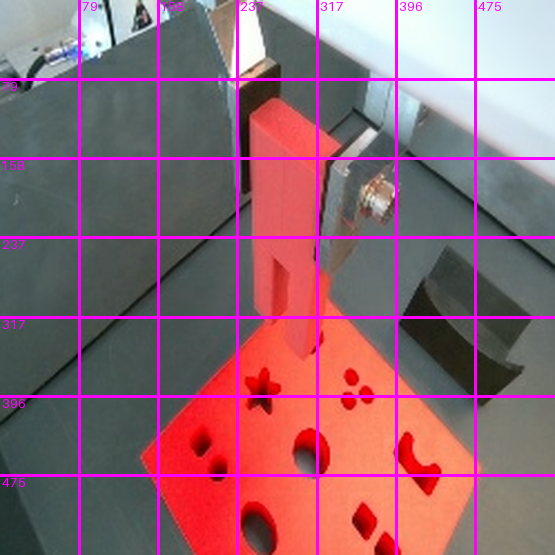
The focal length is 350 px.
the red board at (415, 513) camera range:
12.3 inches
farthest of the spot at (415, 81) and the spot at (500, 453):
The spot at (500, 453)
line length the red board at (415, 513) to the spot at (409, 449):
1.9 inches
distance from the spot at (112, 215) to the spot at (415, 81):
16.0 inches
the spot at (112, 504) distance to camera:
13.4 inches
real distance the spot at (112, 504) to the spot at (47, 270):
7.8 inches
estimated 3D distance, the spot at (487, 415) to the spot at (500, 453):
1.3 inches
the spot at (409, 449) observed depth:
13.7 inches
